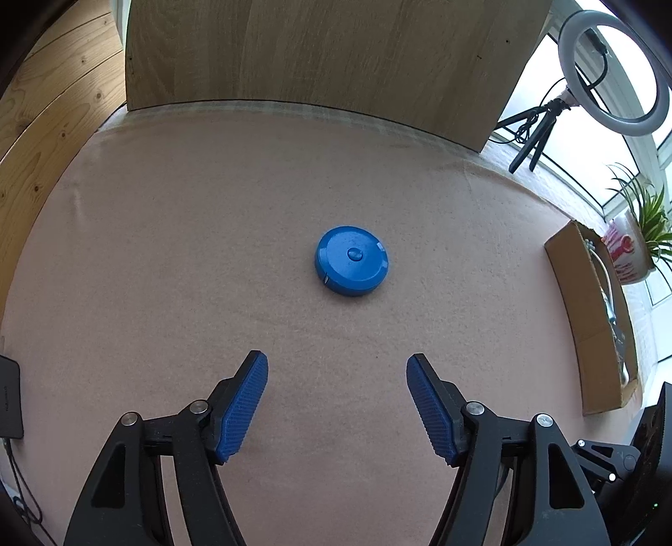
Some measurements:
Work out how far the point at (126, 337) is from the point at (126, 248). Use mm. No need to be exact. Leave out the unit. -> 67
If I'm looking through this camera, how far away is the point at (431, 187) in mm? No need to be exact. Leave out the unit. -> 247
What distance separates the point at (352, 182) from the camera in mm? No need to be exact. Leave out the unit. -> 219
Along the viewing direction, how far away is the point at (126, 337) in mm? No need to be exact. Leave out the unit. -> 121
